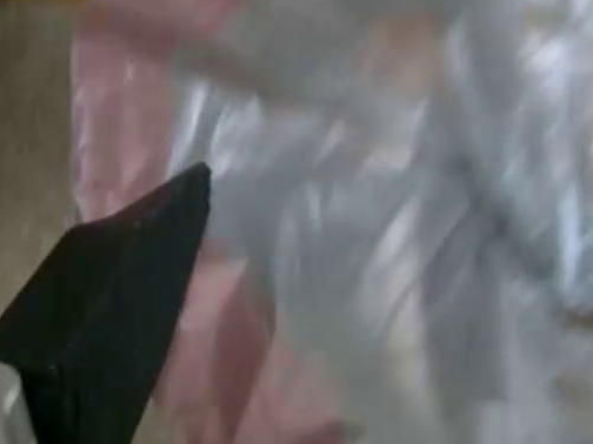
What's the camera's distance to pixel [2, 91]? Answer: 18.4 in
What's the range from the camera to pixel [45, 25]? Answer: 19.2 in
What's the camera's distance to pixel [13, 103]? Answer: 18.3 in
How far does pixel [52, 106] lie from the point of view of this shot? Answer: 18.5 in
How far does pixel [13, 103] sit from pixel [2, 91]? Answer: 0.4 in
